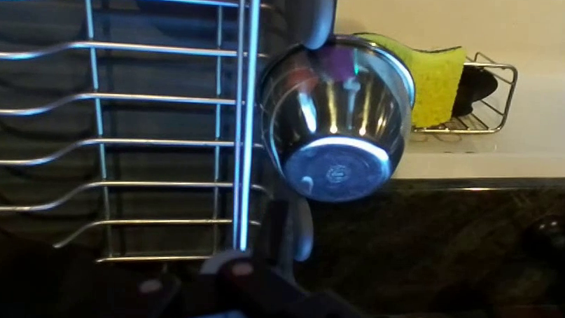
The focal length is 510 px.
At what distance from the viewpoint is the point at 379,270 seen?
0.473 meters

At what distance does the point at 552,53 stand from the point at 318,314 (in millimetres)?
659

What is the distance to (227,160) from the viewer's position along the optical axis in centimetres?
36.4

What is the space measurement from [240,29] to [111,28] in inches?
3.81

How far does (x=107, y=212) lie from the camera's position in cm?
36.3

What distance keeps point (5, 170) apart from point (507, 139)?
0.444m

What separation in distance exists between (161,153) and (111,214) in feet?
0.199

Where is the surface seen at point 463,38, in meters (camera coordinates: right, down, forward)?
(0.222, -0.148, 0.613)

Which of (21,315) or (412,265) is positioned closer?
(21,315)

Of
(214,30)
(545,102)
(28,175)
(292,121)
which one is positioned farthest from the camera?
(545,102)

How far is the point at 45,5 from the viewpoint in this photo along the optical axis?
0.318 m

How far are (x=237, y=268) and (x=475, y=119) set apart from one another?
454 mm

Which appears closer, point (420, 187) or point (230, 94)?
point (230, 94)

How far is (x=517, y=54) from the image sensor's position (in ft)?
2.062

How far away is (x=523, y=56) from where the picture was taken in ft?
2.066

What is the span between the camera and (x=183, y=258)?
1.310ft

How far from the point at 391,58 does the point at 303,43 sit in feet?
0.163

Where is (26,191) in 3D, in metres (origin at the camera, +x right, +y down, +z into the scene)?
(-0.174, 0.022, 0.370)

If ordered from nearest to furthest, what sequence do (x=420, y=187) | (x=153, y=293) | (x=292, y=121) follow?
1. (x=153, y=293)
2. (x=292, y=121)
3. (x=420, y=187)

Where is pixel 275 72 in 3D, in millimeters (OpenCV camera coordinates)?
(-3, -46, 277)

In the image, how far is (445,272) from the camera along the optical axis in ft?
1.583

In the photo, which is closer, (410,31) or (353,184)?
(353,184)

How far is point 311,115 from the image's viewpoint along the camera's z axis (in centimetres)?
25.2
